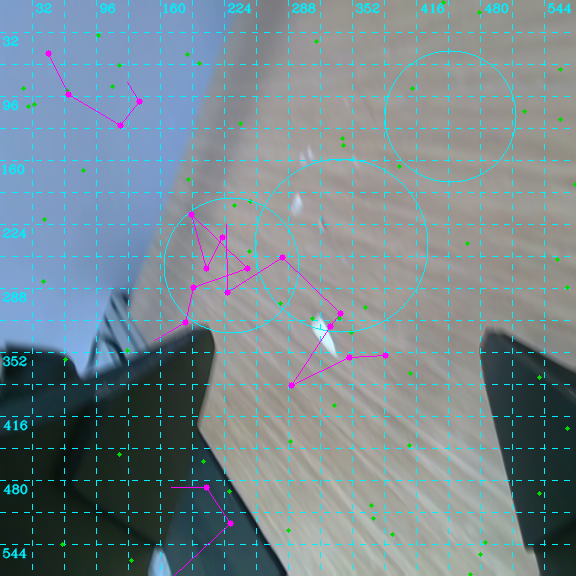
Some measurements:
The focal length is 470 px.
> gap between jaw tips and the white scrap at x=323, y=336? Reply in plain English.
Distance is 18 centimeters.
